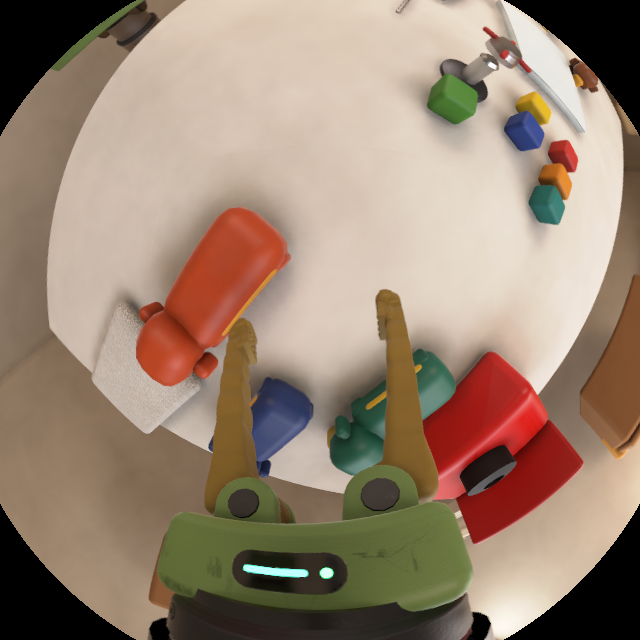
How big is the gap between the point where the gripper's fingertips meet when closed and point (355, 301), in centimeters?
9.7

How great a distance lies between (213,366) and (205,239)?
13.0 cm

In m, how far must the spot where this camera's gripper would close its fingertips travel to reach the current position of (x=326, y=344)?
0.11

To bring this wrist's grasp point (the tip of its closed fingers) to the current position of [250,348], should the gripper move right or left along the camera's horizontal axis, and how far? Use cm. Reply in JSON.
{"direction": "left", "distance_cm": 4.0}

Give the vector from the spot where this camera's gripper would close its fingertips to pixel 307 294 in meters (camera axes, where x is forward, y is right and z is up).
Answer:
(0.078, -0.010, 0.027)

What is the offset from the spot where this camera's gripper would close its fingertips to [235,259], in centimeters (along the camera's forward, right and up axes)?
(-0.3, -6.5, 4.8)

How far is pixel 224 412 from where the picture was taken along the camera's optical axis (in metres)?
0.08

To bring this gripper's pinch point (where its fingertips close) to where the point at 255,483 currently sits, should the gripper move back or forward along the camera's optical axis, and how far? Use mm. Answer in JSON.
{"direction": "back", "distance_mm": 126}

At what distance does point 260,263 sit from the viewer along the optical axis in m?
0.17

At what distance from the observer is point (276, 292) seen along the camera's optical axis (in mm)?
249

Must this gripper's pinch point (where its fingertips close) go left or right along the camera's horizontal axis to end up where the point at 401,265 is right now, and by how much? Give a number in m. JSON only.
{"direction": "right", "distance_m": 0.099}

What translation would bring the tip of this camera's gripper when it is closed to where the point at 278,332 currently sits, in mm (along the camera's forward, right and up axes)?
(96, -46, -17)

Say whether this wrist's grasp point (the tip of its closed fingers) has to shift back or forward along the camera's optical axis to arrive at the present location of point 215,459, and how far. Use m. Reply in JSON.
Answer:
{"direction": "back", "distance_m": 0.115}

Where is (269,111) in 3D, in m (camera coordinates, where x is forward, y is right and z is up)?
(0.165, -0.056, 0.231)

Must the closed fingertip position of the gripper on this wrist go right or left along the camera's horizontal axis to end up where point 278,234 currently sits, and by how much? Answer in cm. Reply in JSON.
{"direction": "left", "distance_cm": 3.2}

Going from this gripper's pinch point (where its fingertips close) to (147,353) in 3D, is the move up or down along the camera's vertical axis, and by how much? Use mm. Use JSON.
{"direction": "down", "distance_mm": 34}

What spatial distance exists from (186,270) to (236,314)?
6.5cm

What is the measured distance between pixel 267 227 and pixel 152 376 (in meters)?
0.18

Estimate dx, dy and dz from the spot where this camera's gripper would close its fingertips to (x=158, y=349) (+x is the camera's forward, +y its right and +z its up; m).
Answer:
(-0.008, -0.144, -0.029)

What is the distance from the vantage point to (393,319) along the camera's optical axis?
0.418ft
